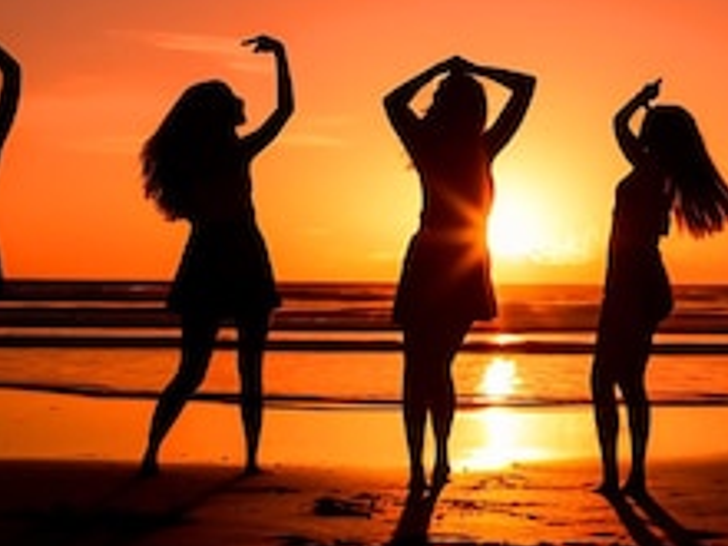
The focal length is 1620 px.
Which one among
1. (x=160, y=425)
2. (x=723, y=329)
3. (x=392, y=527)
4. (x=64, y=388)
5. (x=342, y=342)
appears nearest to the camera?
(x=392, y=527)

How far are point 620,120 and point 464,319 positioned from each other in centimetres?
160

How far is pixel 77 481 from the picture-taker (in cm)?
1050

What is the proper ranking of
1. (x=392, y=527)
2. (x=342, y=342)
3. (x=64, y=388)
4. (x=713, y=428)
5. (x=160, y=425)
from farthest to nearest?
(x=342, y=342) > (x=64, y=388) > (x=713, y=428) > (x=160, y=425) > (x=392, y=527)

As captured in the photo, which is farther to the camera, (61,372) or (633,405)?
(61,372)

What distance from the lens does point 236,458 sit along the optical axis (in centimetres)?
1226

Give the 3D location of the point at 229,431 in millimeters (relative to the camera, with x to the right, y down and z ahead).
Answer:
(-1144, 1363, 14232)

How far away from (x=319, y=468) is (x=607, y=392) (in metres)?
2.45

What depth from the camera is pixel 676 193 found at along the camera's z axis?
10.2 metres

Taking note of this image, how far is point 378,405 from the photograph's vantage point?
1741 centimetres

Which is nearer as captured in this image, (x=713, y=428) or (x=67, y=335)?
(x=713, y=428)

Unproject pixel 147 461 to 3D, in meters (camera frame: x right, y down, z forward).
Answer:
(-1.39, 1.22, 10.75)

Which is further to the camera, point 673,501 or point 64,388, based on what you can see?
point 64,388

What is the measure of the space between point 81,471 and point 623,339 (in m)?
3.77

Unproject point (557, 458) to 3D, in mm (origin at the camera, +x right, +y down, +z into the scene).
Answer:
(1452, 1387, 12147)

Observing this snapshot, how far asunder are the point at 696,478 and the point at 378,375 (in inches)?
452

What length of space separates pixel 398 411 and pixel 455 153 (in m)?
7.18

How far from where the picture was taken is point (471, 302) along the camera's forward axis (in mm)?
9876

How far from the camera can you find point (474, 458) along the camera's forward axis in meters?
12.1

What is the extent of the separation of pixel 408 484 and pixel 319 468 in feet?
4.29

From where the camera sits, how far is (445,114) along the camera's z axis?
32.3ft

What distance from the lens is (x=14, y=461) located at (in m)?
11.7

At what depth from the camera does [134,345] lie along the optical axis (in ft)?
97.9
